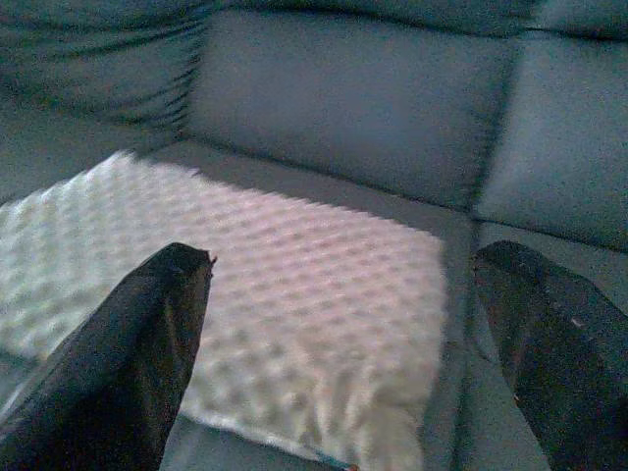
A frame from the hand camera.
how much farther is the pillow at (293, 295) compared to the surface at (359, 438)
Measure in metres. Answer: 0.091 meters
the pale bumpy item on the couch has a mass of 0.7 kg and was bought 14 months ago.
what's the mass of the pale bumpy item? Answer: its mass is 0.7 kg.
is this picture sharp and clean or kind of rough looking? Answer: it's pretty rough, with a soft blurry look and a lot of grain.
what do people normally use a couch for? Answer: it's normally used for sitting or lounging on.
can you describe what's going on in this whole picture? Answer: a pale, bumpy-textured padded item is lying on a dark grey-green couch with large back cushions. two black gripper fingers reach in from the left and right sides. nothing is being held between them right now.
Looking at this photo, what's the depth of the surface at (514, 332) (metres)? Answer: 0.083 meters
